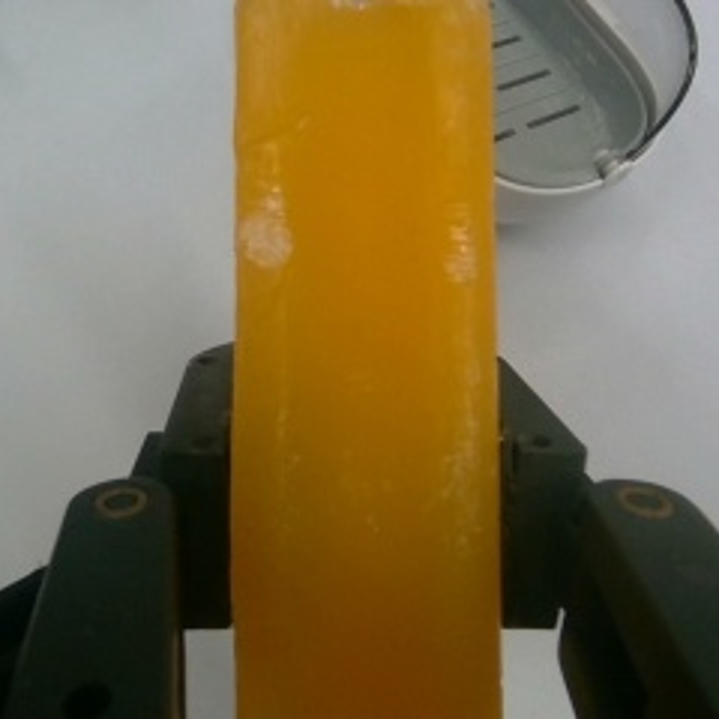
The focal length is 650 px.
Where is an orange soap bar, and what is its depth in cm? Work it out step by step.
Pixel: (363, 432)
Opposite edges: (238, 359), (492, 359)
Size in pixels = 492 - 238 = 254 px
Actual size ≈ 2.8 cm
Depth = focal length * actual size / size in pixels = 650 * 2.8 / 254 = 7.2 cm
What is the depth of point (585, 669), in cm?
6.9
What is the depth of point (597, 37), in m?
0.207
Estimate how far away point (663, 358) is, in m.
0.221
